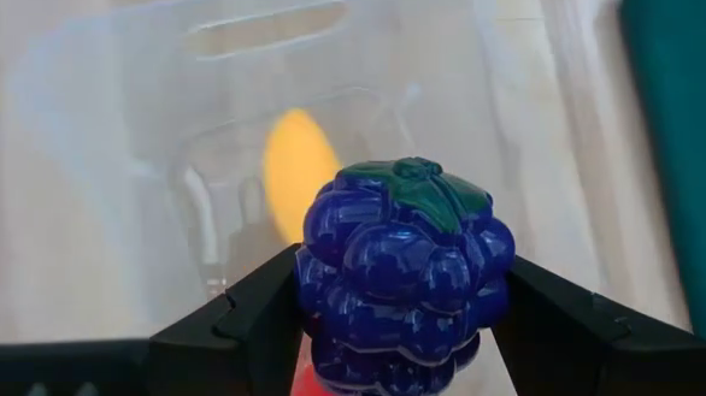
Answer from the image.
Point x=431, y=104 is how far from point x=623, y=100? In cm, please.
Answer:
Approximately 12.6 centimeters.
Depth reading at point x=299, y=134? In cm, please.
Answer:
Approximately 15.8 centimeters.
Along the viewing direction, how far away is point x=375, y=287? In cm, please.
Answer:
Approximately 7.3 centimeters.
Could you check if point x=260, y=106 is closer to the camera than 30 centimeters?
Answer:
Yes.
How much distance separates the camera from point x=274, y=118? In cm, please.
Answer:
Approximately 18.7 centimeters.
